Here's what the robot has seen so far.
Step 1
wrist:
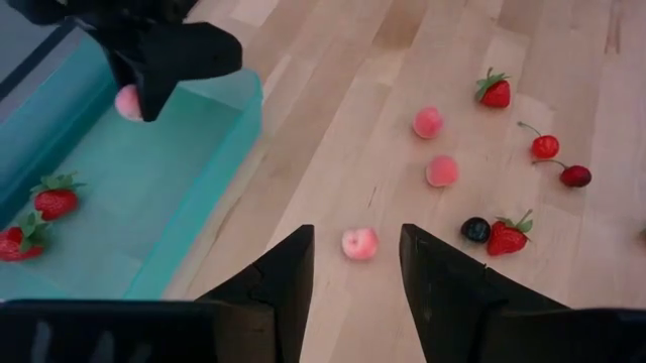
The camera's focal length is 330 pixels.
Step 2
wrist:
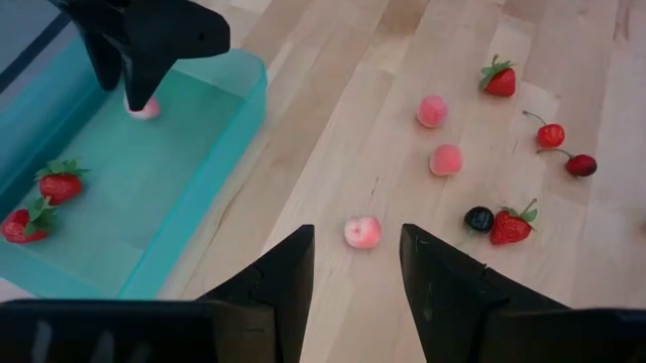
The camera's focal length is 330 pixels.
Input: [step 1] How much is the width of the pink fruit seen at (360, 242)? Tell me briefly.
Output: The pink fruit seen at (360, 242): about 3.3 cm.
